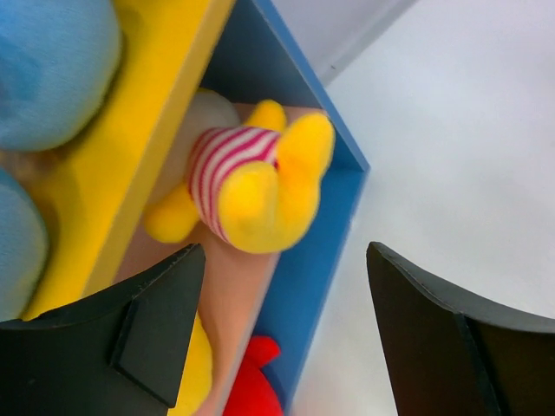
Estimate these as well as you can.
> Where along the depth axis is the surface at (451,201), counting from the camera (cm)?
Approx. 34.2 cm.
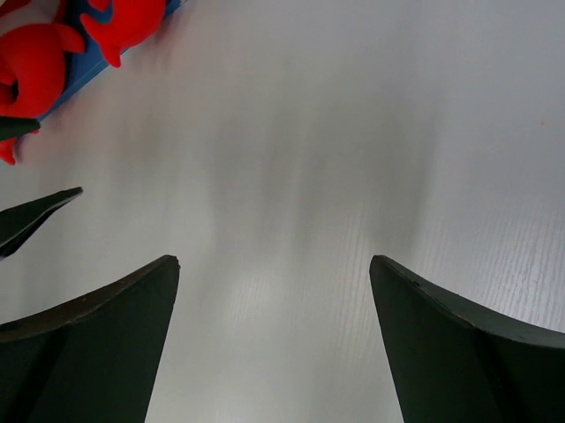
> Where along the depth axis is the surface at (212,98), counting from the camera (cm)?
Approx. 38.9 cm.
